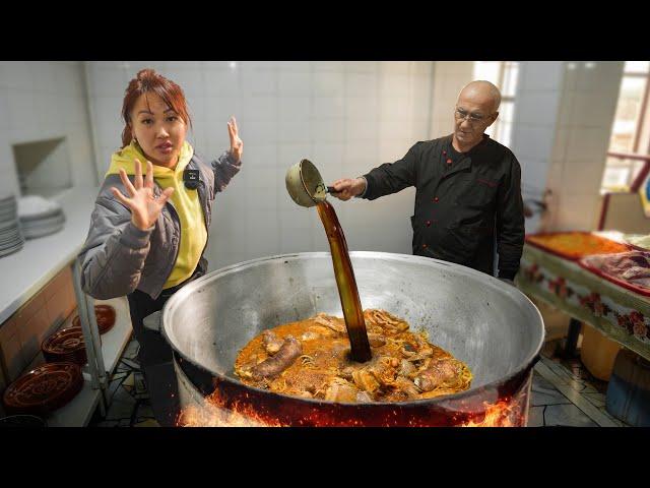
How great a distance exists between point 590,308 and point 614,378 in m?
0.31

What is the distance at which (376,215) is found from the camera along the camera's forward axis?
54.3 inches

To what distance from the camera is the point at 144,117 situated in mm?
1036

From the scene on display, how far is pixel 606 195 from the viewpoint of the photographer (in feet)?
5.70

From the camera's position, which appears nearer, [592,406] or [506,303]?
[506,303]

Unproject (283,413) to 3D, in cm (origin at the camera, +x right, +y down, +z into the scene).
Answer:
(-8, 31, 79)

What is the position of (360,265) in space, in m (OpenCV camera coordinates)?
(0.11, 0.07, 1.36)

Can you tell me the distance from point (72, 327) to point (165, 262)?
0.96 m

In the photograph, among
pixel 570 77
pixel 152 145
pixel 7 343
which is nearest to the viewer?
pixel 152 145

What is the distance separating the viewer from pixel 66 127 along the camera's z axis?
1340 mm

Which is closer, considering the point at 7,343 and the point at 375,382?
the point at 375,382

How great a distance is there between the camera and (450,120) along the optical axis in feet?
4.03

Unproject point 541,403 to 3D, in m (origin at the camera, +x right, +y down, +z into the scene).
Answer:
(0.83, 0.61, 1.64)

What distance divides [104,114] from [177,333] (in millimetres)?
636

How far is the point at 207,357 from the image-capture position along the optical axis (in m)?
1.19

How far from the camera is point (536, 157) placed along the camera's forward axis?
4.66ft

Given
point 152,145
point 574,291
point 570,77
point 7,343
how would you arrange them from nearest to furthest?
point 152,145, point 570,77, point 7,343, point 574,291

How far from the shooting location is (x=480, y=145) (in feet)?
4.00

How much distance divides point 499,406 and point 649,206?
1.62 meters

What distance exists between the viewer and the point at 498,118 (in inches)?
48.7

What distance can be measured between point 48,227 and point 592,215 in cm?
204

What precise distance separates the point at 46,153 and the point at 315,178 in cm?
130

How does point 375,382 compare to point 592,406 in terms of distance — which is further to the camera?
point 592,406
